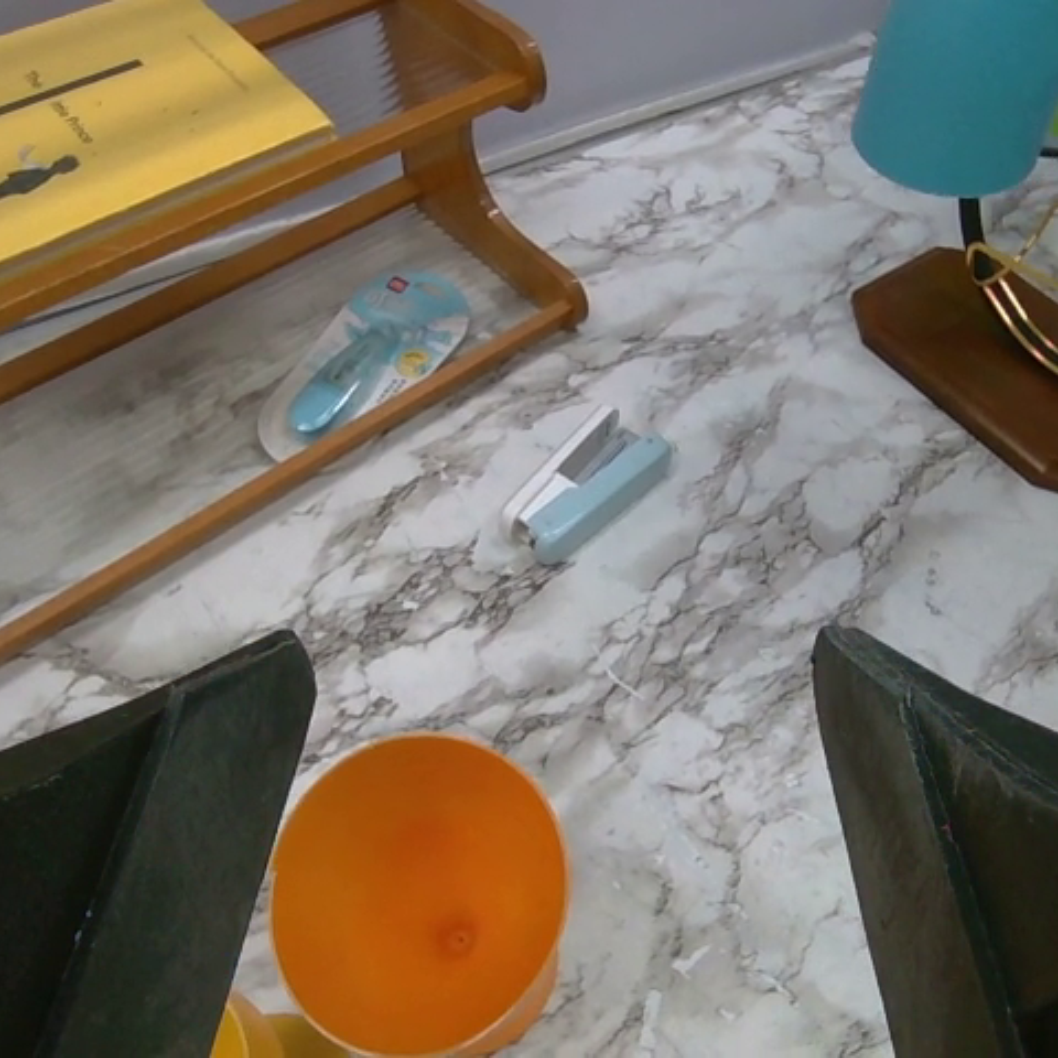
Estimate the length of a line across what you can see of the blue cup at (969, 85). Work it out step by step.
Real span: about 7.7 cm
Edge pixels: (874, 58), (1054, 111)
Apparent span = sqrt((1054 - 874)^2 + (111 - 58)^2) = 188 px
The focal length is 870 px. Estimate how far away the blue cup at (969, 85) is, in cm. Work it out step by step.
Depth = focal length * real span / apparent span = 870 * 7.7 / 188 = 35.6 cm
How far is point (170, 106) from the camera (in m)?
0.409
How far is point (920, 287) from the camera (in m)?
0.597
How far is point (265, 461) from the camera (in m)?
0.506
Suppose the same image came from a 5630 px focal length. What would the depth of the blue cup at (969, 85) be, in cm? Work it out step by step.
Depth = focal length * real span / apparent span = 5630 * 7.7 / 188 = 230.6 cm
